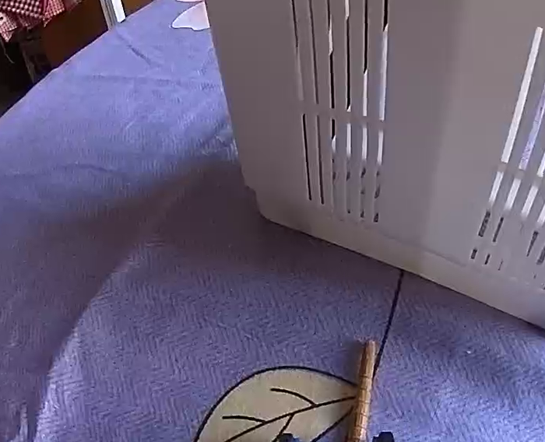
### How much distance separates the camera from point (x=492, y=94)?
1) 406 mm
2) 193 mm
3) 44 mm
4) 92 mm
4)

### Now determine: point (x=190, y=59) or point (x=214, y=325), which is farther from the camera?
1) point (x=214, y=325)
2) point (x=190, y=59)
2)

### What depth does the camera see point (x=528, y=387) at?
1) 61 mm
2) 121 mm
2)

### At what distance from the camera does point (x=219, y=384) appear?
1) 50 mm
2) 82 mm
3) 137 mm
3)

